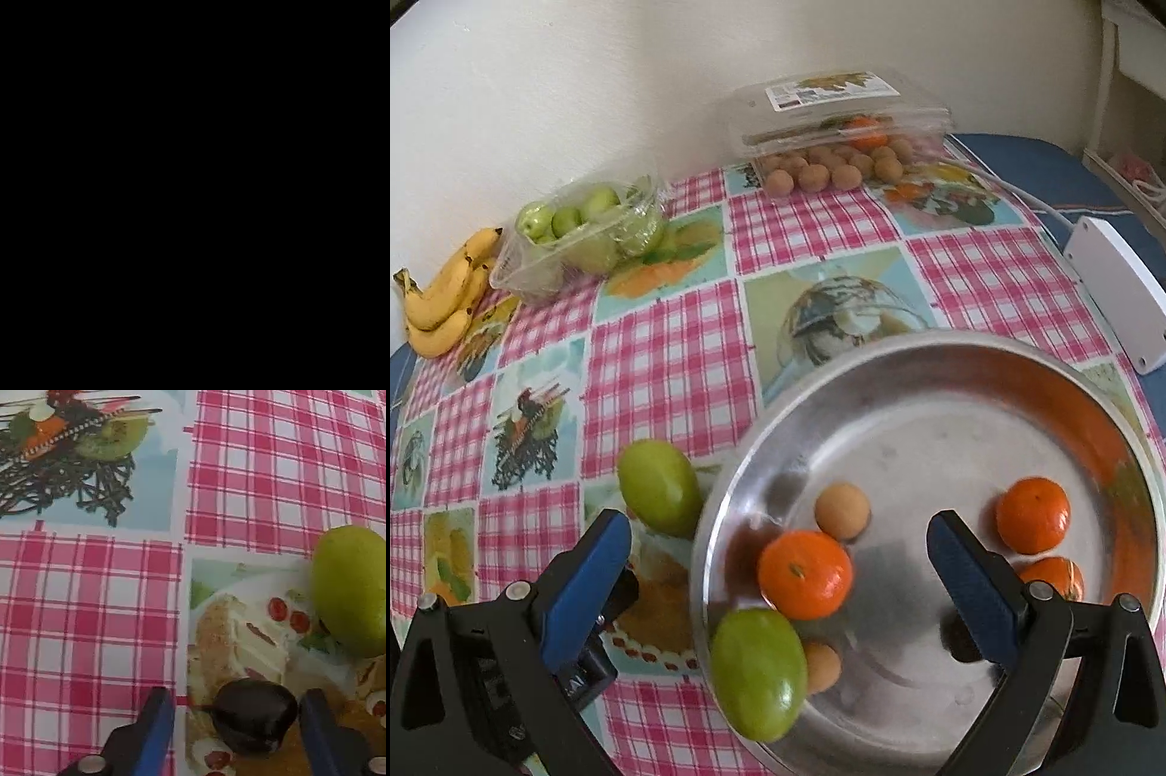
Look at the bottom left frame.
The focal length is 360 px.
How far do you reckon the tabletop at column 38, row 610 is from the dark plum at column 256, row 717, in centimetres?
About 8.9 centimetres
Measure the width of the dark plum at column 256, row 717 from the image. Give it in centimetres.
About 2.8 centimetres
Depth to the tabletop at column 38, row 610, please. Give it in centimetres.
About 12.4 centimetres
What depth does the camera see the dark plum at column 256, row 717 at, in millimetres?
About 115 millimetres
